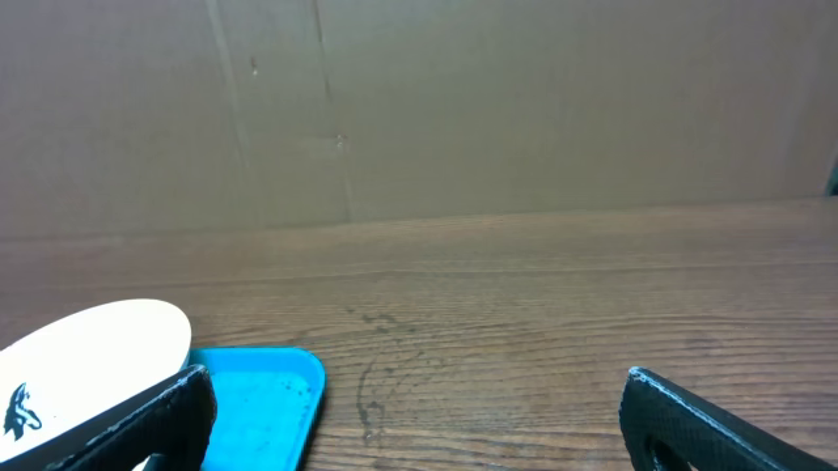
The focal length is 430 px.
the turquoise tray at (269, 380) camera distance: 0.35 m
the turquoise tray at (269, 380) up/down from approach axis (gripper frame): down by 0.19 m
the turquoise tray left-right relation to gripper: left
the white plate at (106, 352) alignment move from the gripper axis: left by 0.28 m; down by 0.19 m
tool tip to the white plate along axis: 0.23 m
